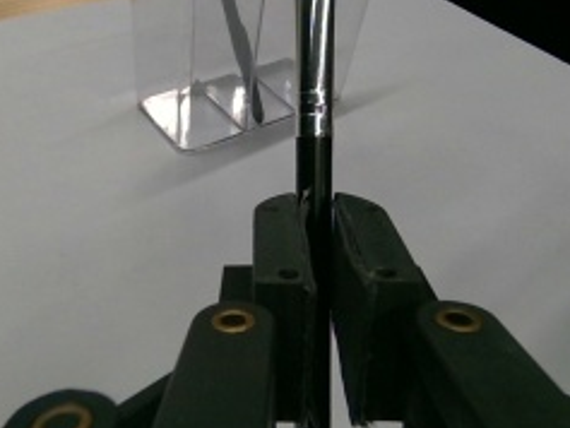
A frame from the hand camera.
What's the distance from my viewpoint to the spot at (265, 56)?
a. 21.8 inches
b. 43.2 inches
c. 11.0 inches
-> c.
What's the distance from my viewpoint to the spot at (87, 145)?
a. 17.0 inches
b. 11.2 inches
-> b.
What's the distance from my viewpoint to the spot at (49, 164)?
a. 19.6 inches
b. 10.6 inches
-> b.
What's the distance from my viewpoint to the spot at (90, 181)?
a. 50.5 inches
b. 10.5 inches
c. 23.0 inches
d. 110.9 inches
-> b.
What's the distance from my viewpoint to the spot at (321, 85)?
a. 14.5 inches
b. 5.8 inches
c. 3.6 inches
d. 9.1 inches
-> c.
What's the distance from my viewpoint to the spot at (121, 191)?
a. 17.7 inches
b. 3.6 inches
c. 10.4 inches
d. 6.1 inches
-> c.
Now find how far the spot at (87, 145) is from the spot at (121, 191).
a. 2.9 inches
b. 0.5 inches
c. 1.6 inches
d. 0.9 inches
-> c.
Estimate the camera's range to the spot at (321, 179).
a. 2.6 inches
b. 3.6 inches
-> b.
